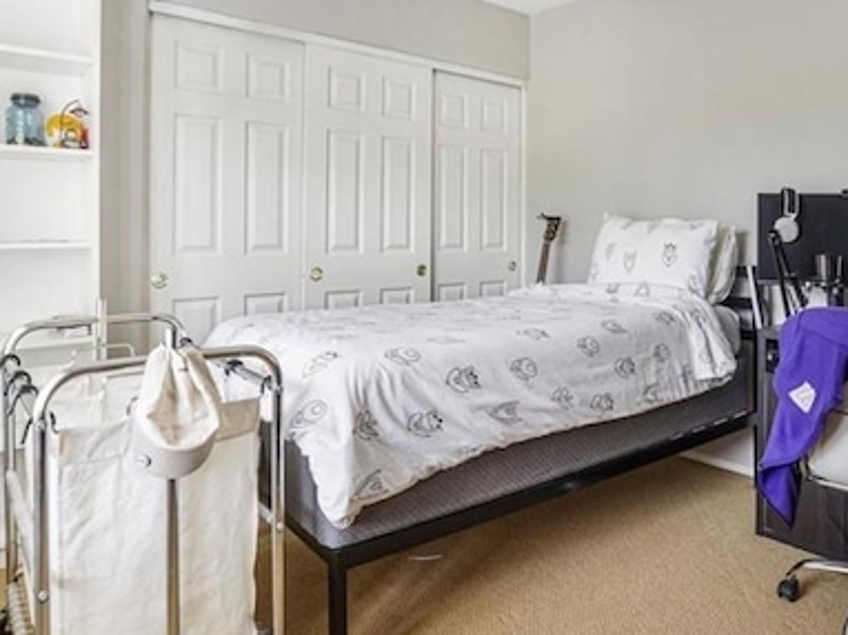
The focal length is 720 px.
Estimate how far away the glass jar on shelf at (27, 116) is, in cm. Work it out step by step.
Edges: (24, 92), (24, 145)
Physical size ~ 19.3 cm
Size in the image = 145 - 92 = 53 px
Depth = focal length * physical size / size in the image = 720 * 19.3 / 53 = 262.2 cm
